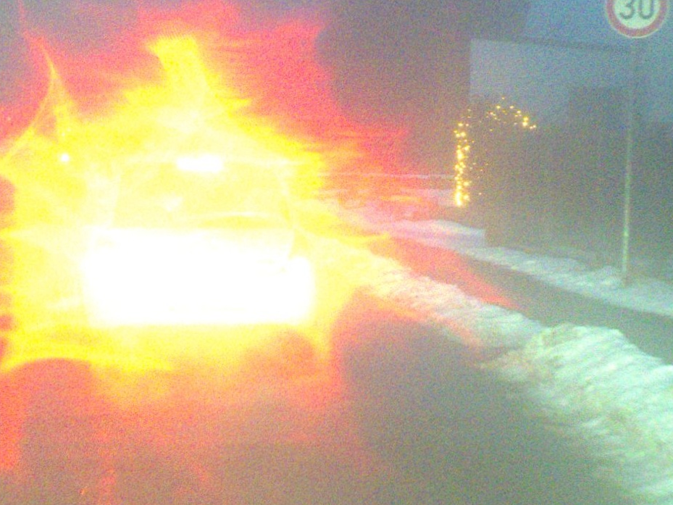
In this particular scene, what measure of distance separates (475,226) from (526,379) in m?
21.5

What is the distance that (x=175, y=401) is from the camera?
15.9m

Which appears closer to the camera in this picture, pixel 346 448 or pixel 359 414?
pixel 346 448

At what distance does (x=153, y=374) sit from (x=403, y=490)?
5227 mm

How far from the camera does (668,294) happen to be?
70.6 ft

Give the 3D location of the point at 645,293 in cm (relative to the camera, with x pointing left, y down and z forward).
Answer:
(-278, 37, 2229)

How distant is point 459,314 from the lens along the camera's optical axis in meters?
20.2

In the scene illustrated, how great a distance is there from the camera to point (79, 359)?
1599 cm

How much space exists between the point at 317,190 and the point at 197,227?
88 cm

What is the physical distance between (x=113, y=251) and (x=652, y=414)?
465 cm

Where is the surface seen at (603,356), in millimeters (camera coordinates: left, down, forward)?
(-1647, 641, 15335)

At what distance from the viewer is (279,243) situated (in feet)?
52.9

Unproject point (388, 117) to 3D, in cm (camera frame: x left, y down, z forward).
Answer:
(-117, -300, 5513)

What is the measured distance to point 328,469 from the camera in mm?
11402

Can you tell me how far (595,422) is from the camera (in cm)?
1325

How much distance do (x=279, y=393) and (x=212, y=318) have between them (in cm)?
65

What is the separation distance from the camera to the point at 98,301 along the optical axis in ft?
54.6

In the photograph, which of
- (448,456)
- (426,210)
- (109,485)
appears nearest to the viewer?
(109,485)

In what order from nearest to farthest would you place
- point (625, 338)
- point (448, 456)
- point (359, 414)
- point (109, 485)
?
point (109, 485)
point (448, 456)
point (359, 414)
point (625, 338)

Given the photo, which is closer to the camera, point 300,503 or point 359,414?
point 300,503

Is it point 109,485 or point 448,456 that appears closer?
point 109,485

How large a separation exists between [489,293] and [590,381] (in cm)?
656

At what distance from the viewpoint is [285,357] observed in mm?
16137
